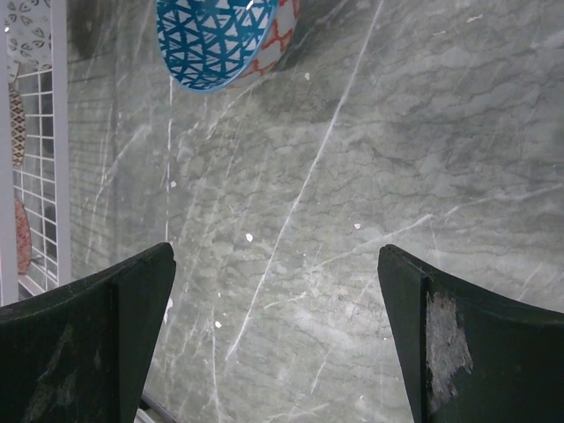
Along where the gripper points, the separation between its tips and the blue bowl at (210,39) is 18 cm.
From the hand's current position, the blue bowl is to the left.
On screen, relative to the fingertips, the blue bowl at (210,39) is higher.
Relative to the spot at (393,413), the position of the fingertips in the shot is higher.
